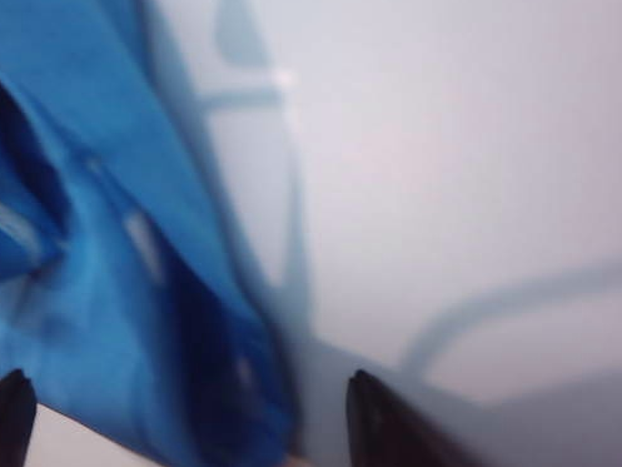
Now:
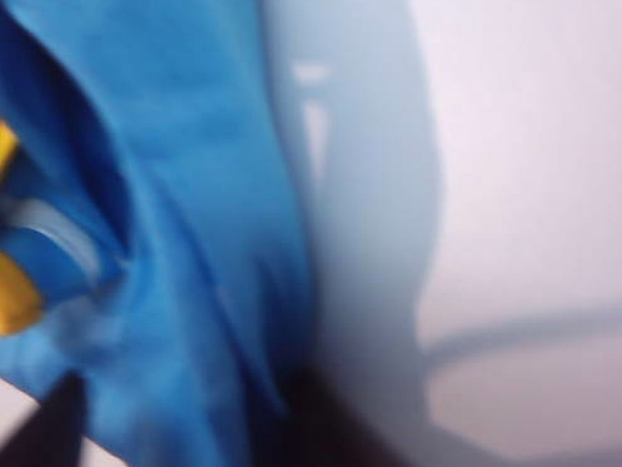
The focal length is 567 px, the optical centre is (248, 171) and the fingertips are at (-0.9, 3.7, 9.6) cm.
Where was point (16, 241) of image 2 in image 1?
out of view
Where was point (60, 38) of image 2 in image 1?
out of view
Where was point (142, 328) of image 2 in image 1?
[87, 302]
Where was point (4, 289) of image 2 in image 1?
out of view
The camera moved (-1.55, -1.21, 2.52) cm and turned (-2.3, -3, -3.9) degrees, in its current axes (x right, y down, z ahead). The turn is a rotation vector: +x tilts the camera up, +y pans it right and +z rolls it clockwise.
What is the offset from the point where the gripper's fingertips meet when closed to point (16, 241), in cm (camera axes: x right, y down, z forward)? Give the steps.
In image 1: out of view, so can't triangulate
Depth ≈ 13.1 cm
Right of the camera = (x − centre x) × depth / focal length = (16 − 248) × 13.1 / 567 = -5.4 cm
Down from the camera = (y − centre y) × depth / focal length = (241 − 171) × 13.1 / 567 = 1.6 cm
Offset = (right, down, depth) − fingertips = (-5.4, 1.6, 13.1) − (-0.9, 3.7, 9.6) = (-4.5, -2.1, 3.5) cm
If I closed now, would that point be between the fingertips? no
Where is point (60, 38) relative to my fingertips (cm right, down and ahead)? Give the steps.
In image 1: out of view, so can't triangulate
Depth ≈ 8.5 cm
Right of the camera = (x − centre x) × depth / focal length = (60 − 248) × 8.5 / 567 = -2.8 cm
Down from the camera = (y − centre y) × depth / focal length = (38 − 171) × 8.5 / 567 = -2.0 cm
Offset = (right, down, depth) − fingertips = (-2.8, -2.0, 8.5) − (-0.9, 3.7, 9.6) = (-1.9, -5.7, -1.1) cm
If I closed now, would that point be between the fingertips? no
